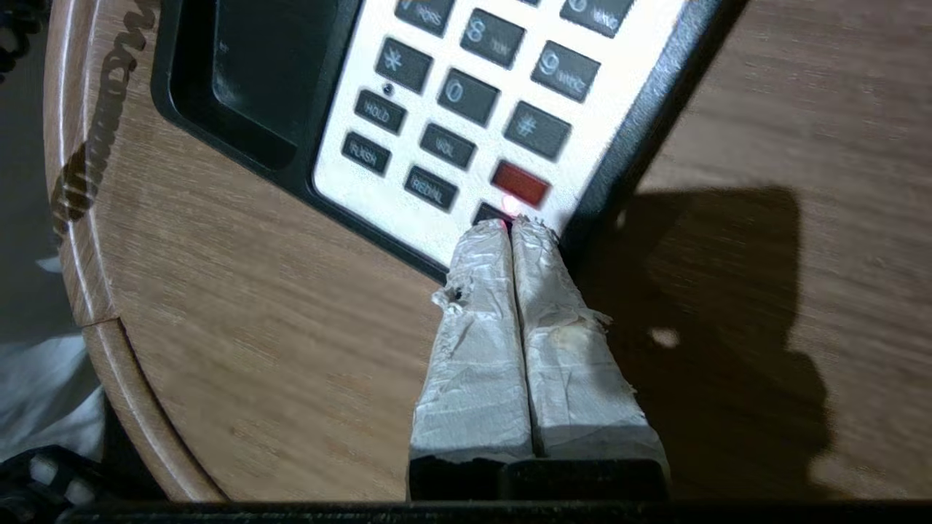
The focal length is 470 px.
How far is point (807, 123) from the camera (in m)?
0.120
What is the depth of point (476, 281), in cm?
9.5
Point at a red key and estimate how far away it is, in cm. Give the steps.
Location: (512, 179)
Endpoints: (495, 170), (543, 196)
Span in the image = sqrt((543 - 495)^2 + (196 - 170)^2) = 55 px
True span: about 1.4 cm
Distance = focal length * true span / span in the image = 470 * 1.4 / 55 = 12.0 cm
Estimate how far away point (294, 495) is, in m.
0.195
